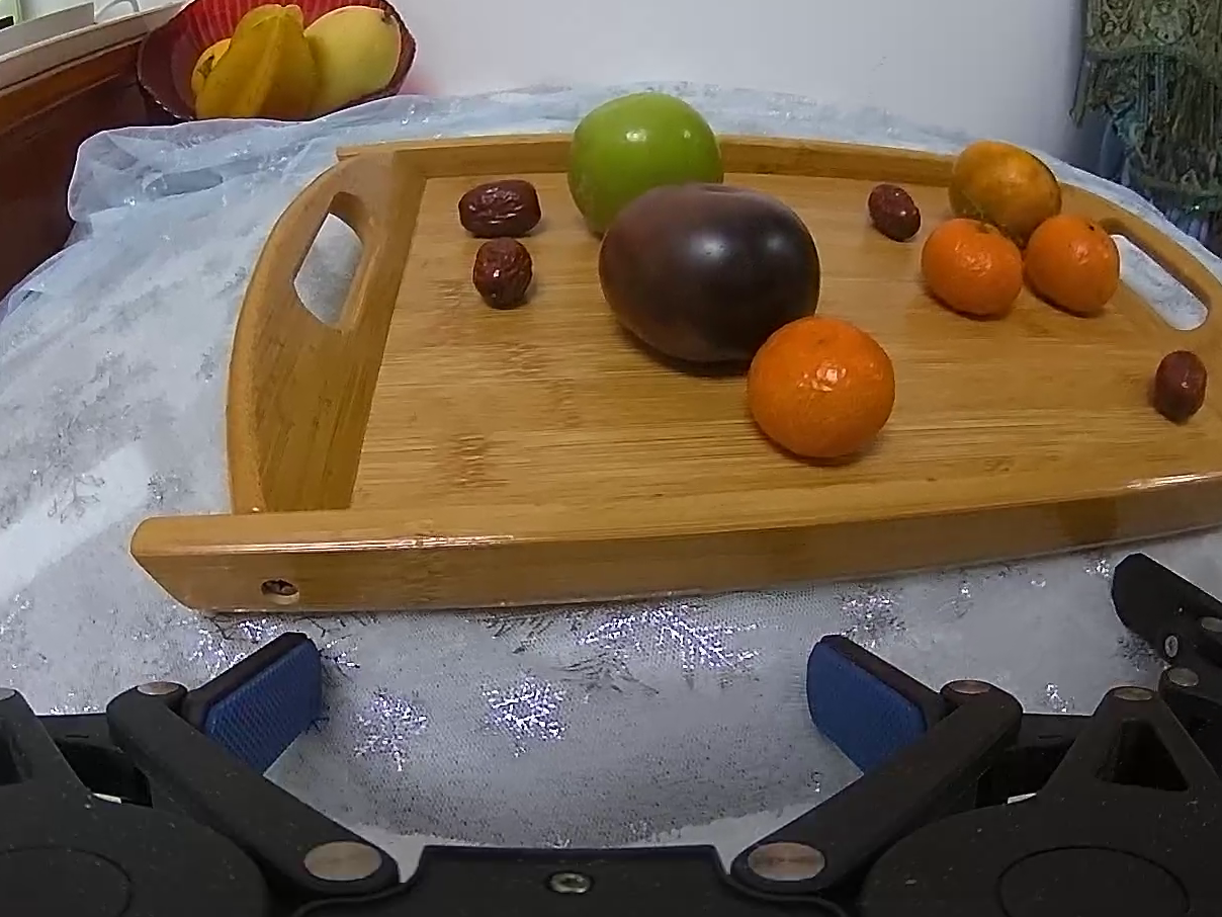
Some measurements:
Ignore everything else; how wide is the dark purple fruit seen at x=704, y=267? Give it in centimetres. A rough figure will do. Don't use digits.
Six centimetres
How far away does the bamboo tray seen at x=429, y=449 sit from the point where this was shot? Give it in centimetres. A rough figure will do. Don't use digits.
Nineteen centimetres
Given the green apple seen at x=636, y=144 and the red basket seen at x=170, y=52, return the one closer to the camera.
The green apple
